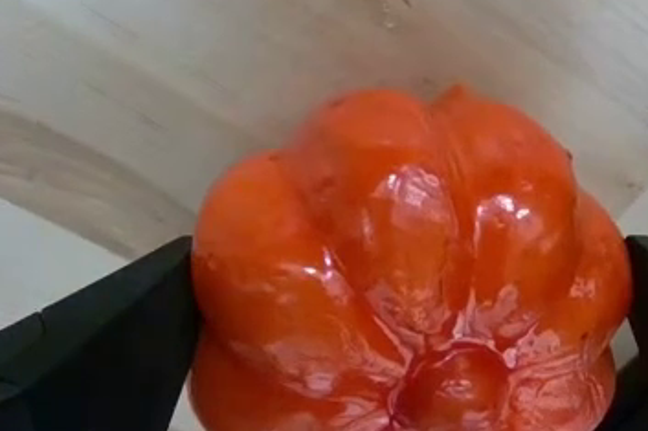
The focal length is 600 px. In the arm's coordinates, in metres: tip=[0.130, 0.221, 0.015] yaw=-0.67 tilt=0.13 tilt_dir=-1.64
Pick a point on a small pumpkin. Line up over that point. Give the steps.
Small pumpkin: at (408, 261)
Spot straight below the gripper: (430, 269)
Error right in the picture ≈ -0.008 m
Error up in the picture ≈ 0.018 m
Picture right, in the arm's axes = (cos(yaw), sin(yaw)) = (cos(-0.67), sin(-0.67)) = (0.784, -0.621)
Picture up, in the arm's axes = (-sin(yaw), cos(yaw)) = (0.621, 0.784)
Move = error right * picture right + error up * picture up = -0.008 * (0.784, -0.621) + 0.018 * (0.621, 0.784) = (0.005, 0.019) m
New position = tip + move = (0.130, 0.221) + (0.005, 0.019) = (0.135, 0.240) m
Length of the move = sqrt(0.005^2 + 0.019^2) = 0.01965 m
Already lined up (within 0.02 m)? 0.01965 < 0.02, so yes
